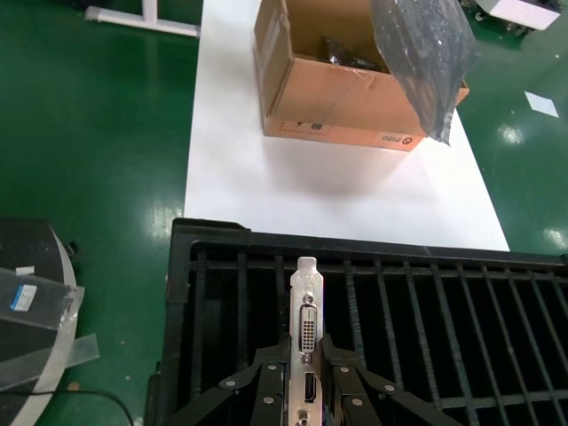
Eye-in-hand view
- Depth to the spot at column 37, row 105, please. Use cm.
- Approximately 128.9 cm.
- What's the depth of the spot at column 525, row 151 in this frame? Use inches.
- Approximately 85.6 in.
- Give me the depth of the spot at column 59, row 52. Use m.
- Approximately 1.438 m.
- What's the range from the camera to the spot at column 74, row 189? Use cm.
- Approximately 117.9 cm.
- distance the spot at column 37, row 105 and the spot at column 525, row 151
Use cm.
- Approximately 260.2 cm.
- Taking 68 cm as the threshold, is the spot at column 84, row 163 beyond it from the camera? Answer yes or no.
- Yes.
